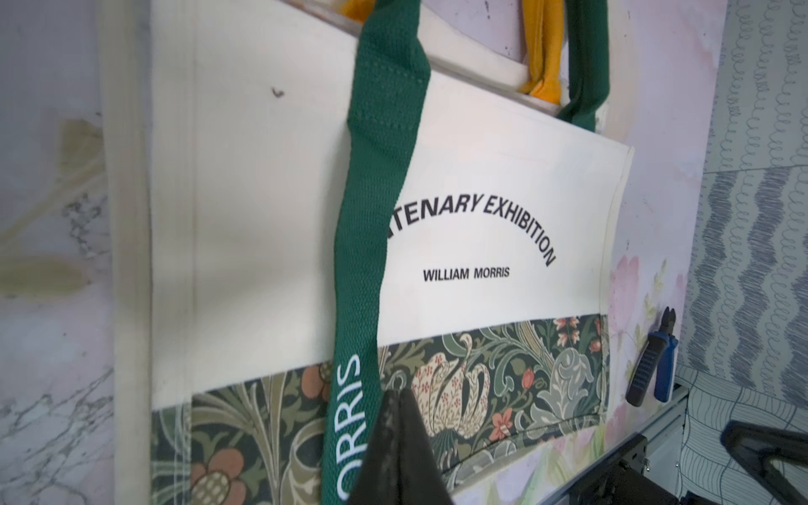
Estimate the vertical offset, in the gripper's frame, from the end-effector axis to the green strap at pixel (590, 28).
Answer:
up 12.6 cm
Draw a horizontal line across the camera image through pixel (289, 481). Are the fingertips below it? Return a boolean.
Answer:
false
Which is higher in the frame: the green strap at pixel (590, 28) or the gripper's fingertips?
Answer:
the green strap at pixel (590, 28)
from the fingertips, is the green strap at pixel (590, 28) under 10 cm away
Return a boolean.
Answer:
false
